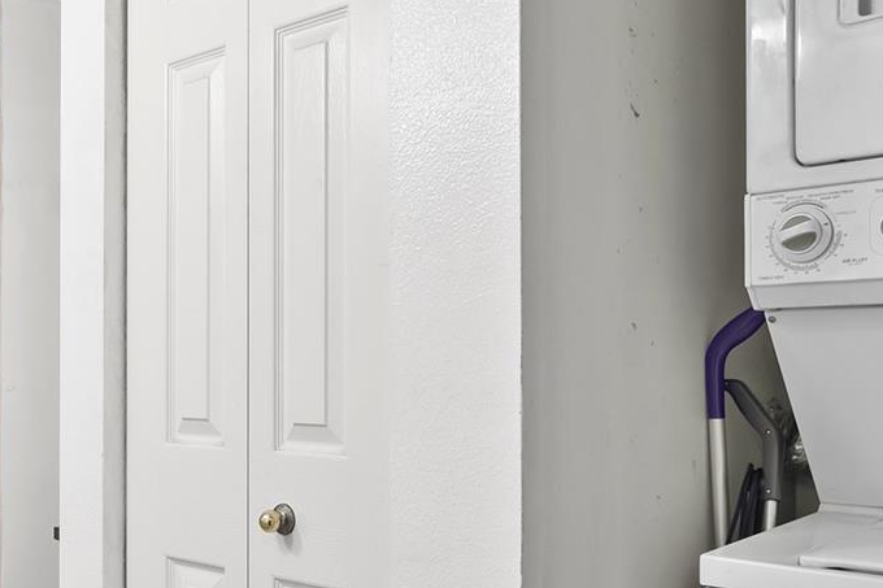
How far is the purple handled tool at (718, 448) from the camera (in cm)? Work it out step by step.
Edges: (749, 309), (711, 547)
Real size parallel to the image plane ≈ 33.1 cm
Size in the image = √((749 − 711)² + (547 − 309)²) = 241 px
Focal length ≈ 1030 px
Depth = focal length × real size ÷ size in the image = 1030 × 33.1 ÷ 241 = 141.5 cm
